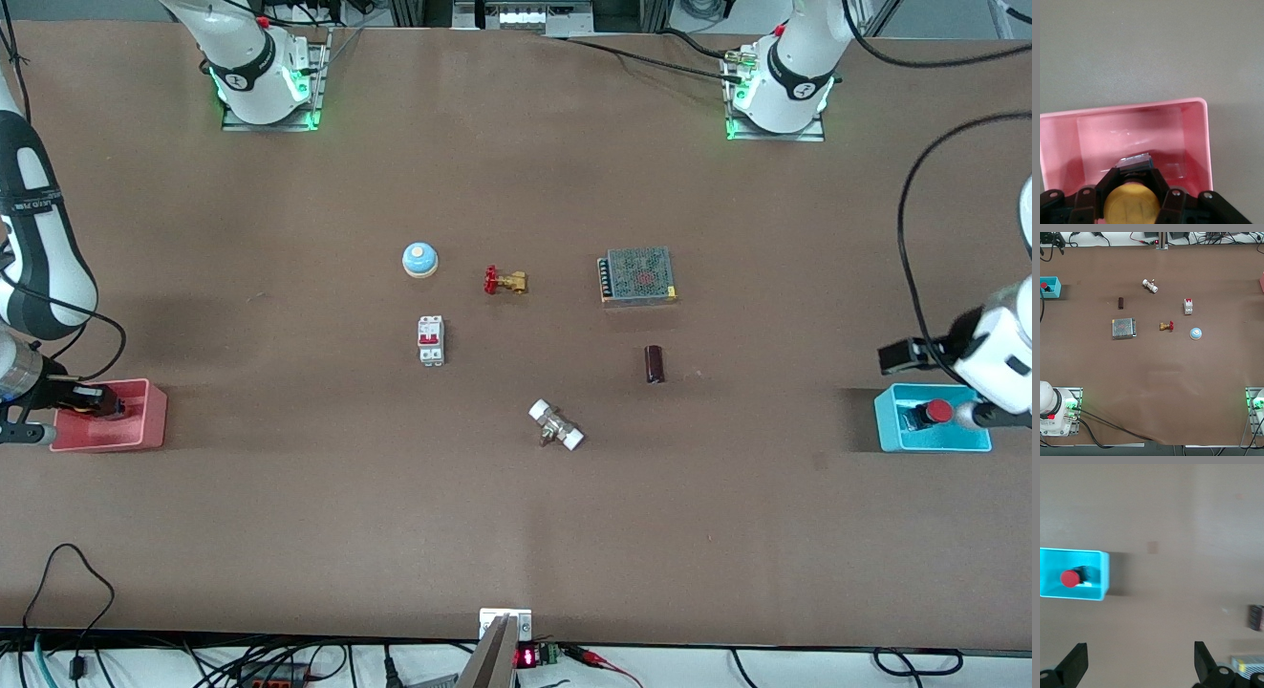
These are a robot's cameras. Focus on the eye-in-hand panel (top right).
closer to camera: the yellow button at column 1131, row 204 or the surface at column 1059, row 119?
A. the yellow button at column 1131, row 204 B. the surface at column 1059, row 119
A
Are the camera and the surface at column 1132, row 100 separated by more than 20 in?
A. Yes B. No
B
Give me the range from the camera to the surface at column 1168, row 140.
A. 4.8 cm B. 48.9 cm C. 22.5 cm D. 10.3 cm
C
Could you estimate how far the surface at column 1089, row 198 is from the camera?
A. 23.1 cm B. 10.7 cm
B
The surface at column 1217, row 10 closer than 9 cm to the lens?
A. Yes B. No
B
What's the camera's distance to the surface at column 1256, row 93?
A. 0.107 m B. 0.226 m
B
